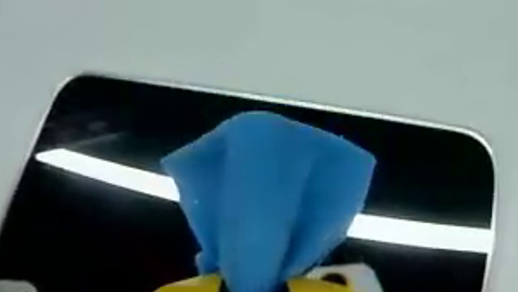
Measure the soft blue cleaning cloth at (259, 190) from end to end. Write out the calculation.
Actual span ≈ 5.7 cm
Edge pixels: (198, 255), (319, 129)
Span in the image = √((319 - 198)² + (255 - 129)²) = 175 px
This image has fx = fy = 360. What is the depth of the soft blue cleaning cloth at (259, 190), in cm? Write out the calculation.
Distance from the camera = focal length × actual span / span in the image = 360 × 5.7 / 175 = 11.7 cm
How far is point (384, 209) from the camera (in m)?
0.129
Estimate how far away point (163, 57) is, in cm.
19.7
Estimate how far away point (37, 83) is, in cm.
21.8
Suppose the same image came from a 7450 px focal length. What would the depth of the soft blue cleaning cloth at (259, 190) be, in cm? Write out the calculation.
Distance from the camera = focal length × actual span / span in the image = 7450 × 5.7 / 175 = 242.7 cm
